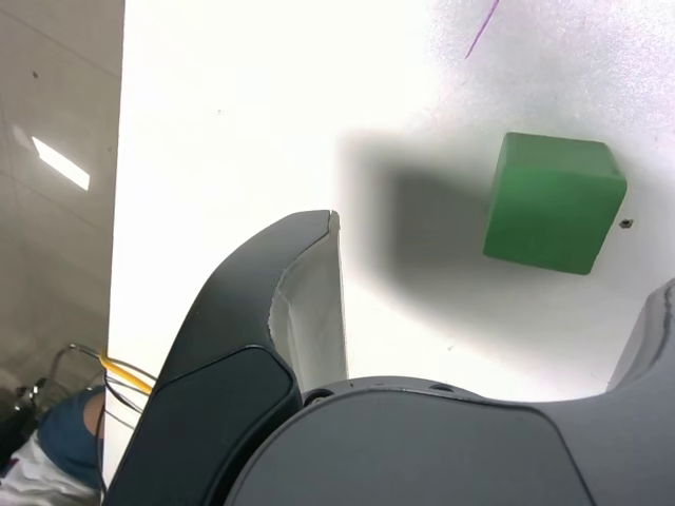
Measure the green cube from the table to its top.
0.040 m
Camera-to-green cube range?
0.145 m
